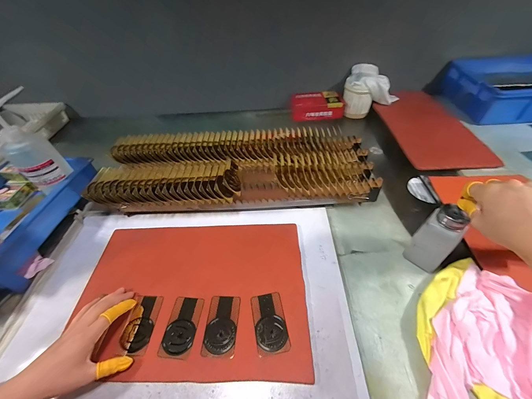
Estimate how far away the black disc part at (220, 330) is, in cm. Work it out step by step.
Endpoints: (224, 296), (217, 357)
True size ≈ 9.9 cm
Apparent size = √((224 - 217)² + (357 - 296)²) = 61 px
Focal length ≈ 240 px
Depth = focal length · true size / apparent size = 240 · 9.9 / 61 = 39.0 cm
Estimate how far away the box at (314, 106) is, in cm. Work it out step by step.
Endpoints: (290, 108), (344, 104)
True size ≈ 18.9 cm
Apparent size = √((344 - 290)² + (108 - 104)²) = 54 px
Depth = focal length · true size / apparent size = 240 · 18.9 / 54 = 84.0 cm
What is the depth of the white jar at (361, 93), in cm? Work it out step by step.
Endpoints: (365, 63), (352, 119)
True size ≈ 19.2 cm
Apparent size = √((365 - 352)² + (119 - 63)²) = 57 px
Depth = focal length · true size / apparent size = 240 · 19.2 / 57 = 80.8 cm
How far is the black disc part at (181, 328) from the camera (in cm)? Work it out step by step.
Endpoints: (191, 297), (171, 358)
True size ≈ 10.2 cm
Apparent size = √((191 - 171)² + (358 - 297)²) = 64 px
Depth = focal length · true size / apparent size = 240 · 10.2 / 64 = 38.2 cm
